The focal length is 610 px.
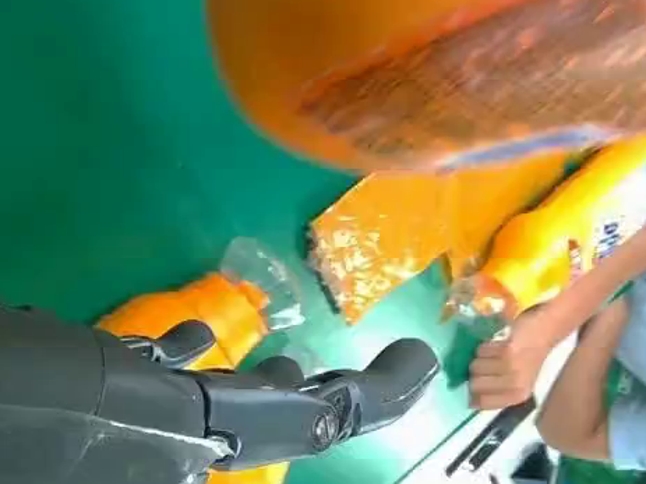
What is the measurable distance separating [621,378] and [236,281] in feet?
2.652

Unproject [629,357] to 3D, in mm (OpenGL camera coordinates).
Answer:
(456, -172, -927)

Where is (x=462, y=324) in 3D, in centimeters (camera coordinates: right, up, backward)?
(14.4, -8.5, -64.1)

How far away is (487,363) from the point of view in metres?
0.666

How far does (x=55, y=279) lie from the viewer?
1.040 ft

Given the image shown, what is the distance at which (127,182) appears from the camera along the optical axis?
0.315m

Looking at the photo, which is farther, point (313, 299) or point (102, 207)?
point (313, 299)

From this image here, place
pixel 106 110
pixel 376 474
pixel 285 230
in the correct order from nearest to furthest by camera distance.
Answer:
pixel 106 110 < pixel 285 230 < pixel 376 474

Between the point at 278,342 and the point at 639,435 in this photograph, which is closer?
the point at 278,342

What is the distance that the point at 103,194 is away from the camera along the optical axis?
0.310 meters

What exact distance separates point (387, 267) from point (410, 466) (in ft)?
1.210

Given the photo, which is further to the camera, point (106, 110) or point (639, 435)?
point (639, 435)

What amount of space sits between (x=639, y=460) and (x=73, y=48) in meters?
0.932

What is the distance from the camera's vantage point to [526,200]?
57.8 centimetres

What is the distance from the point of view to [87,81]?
27.4 centimetres

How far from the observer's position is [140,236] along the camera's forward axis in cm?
33.7

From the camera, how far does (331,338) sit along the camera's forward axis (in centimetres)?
50.3

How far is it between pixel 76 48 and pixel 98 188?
74 mm

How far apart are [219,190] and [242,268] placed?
51mm

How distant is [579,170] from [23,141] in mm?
510

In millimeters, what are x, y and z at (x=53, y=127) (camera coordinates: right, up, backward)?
(-127, 54, -275)

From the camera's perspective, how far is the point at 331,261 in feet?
1.440

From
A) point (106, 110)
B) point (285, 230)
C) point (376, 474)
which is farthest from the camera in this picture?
point (376, 474)
